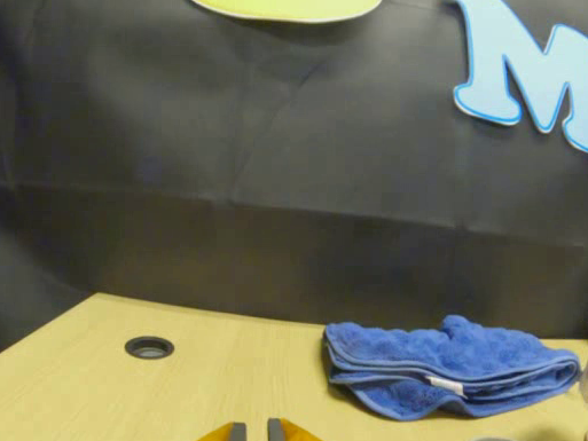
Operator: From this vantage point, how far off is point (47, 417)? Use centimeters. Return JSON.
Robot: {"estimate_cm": 20.0}
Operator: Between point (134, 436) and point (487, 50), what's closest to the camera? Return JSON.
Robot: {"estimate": "point (134, 436)"}
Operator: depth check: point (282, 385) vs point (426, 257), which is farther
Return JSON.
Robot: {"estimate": "point (426, 257)"}
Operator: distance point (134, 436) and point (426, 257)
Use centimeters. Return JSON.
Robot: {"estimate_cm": 44.8}
